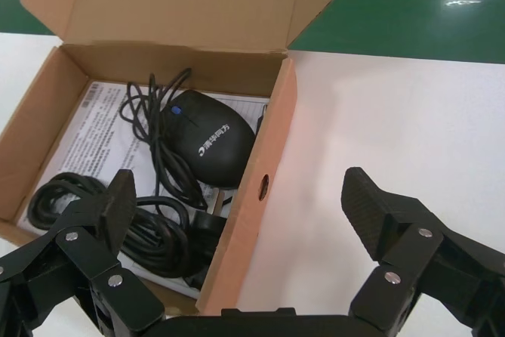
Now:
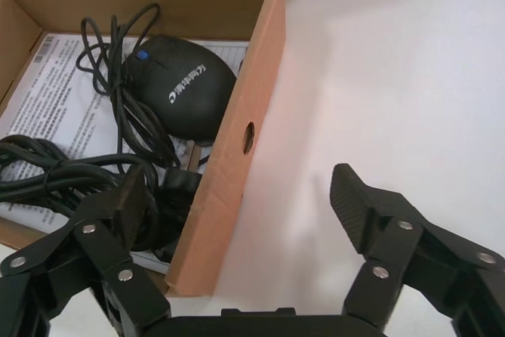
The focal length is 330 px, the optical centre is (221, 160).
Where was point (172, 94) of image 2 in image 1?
[201, 149]
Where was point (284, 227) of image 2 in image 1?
[293, 262]
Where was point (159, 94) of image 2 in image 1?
[190, 147]
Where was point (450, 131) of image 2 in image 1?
[436, 185]
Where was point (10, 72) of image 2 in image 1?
[62, 116]
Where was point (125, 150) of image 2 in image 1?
[161, 193]
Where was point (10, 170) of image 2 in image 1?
[62, 201]
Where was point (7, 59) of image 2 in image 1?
[61, 105]
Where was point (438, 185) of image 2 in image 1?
hidden
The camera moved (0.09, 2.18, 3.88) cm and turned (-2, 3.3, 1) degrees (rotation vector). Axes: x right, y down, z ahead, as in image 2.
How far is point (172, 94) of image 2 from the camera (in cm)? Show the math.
In image 1: (201, 149)
Lens distortion: small
Without the rotation = (201, 149) rotated by (2, -3.3, -1) degrees = (181, 138)
Shift in y = 138 − 94 = 44 px
Pixels from centre = 138 − 160 = -22 px
Depth = (focal length × move down − pixels from centre × move ahead) ÷ shift = (330 × 2.18 − (-22) × 3.88) ÷ 44 = (719.4 − (-85.36)) ÷ 44 = 804.76 ÷ 44 = 18.3 cm
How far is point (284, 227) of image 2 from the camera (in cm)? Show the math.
In image 1: (293, 262)
Lens distortion: small
Without the rotation = (293, 262) rotated by (2, -3.3, -1) degrees = (274, 247)
Shift in y = 247 − 227 = 20 px
Pixels from centre = 247 − 160 = 87 px
Depth = (focal length × move down − pixels from centre × move ahead) ÷ shift = (330 × 2.18 − 87 × 3.88) ÷ 20 = (719.4 − 337.56) ÷ 20 = 381.84 ÷ 20 = 19.1 cm
